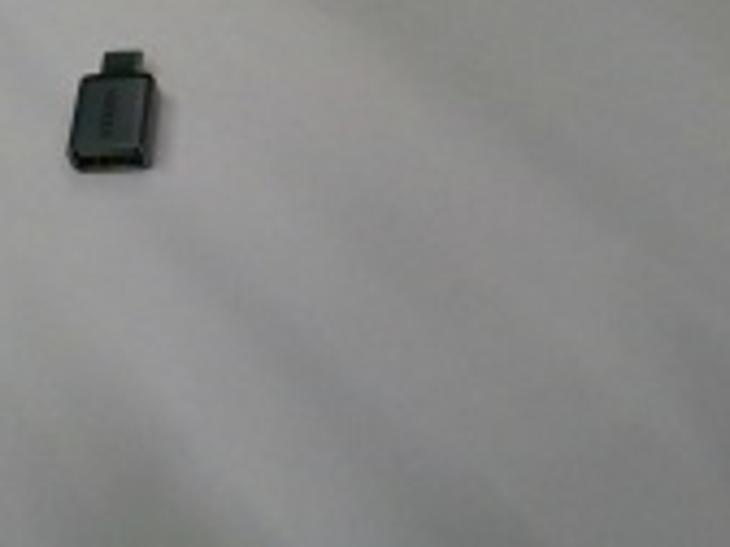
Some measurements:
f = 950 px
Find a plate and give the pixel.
I don't see a plate.
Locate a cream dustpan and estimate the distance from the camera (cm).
I don't see any cream dustpan in this image.
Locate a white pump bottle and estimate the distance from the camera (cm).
I don't see the white pump bottle anywhere in the frame.
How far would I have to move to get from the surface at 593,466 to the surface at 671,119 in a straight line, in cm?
distance from the surface at 593,466 to the surface at 671,119 is roughly 7.0 cm
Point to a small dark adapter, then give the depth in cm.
110,119, 16.8 cm
